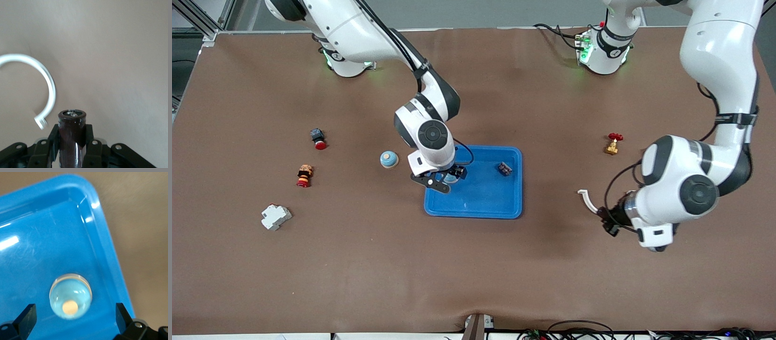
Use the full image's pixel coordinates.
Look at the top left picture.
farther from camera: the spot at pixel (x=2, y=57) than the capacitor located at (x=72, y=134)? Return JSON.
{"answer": true}
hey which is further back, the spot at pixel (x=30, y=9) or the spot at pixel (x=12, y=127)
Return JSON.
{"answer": "spot at pixel (x=12, y=127)"}
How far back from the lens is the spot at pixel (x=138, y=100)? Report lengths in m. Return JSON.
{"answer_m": 0.317}
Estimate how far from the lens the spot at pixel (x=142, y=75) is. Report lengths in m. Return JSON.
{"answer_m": 0.304}
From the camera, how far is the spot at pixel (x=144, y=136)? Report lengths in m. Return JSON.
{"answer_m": 0.337}
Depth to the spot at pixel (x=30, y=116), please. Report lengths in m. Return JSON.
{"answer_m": 0.336}
